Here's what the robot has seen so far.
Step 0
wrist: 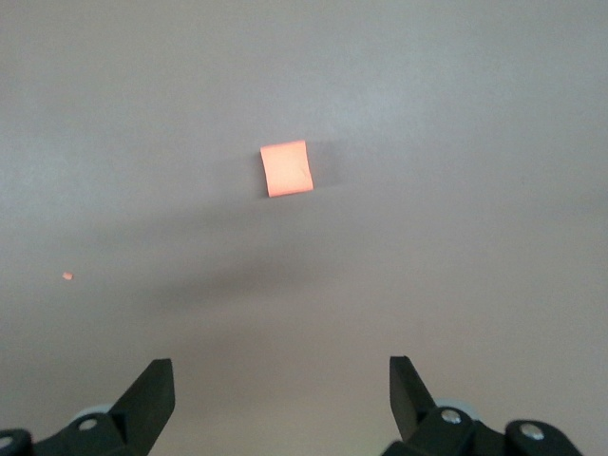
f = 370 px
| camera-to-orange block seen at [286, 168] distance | 477 mm |
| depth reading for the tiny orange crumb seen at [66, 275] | 562 mm |
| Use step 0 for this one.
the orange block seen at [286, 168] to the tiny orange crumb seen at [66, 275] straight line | 384 mm |
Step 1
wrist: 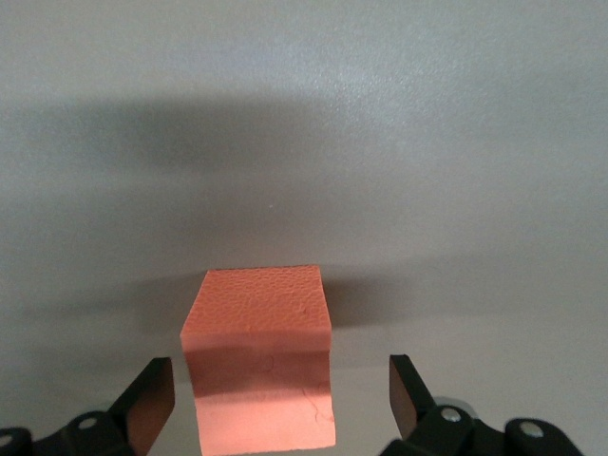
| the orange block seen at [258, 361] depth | 144 mm |
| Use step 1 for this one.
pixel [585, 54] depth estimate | 169 mm |
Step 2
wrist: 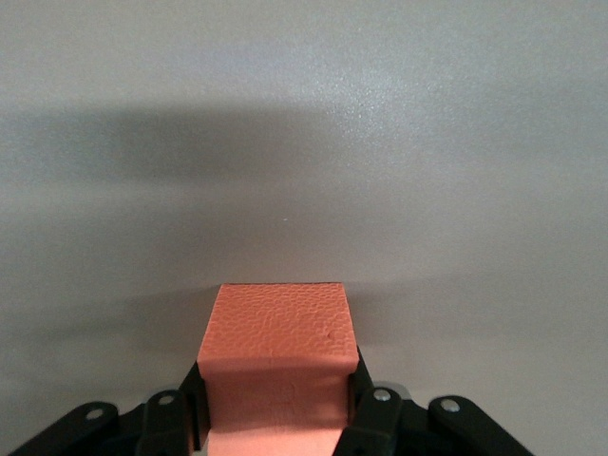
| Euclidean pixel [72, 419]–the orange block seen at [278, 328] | 71 mm |
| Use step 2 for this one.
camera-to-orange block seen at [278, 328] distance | 145 mm |
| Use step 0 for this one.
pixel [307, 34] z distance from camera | 492 mm |
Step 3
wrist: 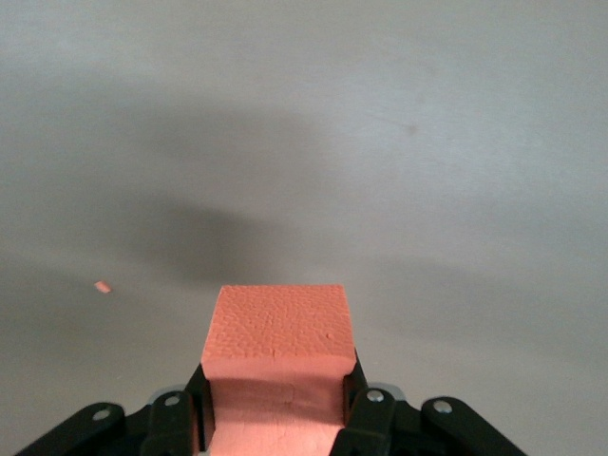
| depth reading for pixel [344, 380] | 130 mm |
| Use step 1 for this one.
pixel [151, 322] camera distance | 200 mm |
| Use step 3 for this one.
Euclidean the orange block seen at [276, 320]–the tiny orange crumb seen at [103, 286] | 249 mm |
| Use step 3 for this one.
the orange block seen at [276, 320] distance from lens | 153 mm |
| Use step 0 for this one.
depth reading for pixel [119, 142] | 521 mm |
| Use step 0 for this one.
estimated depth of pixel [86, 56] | 497 mm |
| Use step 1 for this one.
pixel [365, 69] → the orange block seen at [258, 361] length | 135 mm |
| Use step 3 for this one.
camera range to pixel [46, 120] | 292 mm |
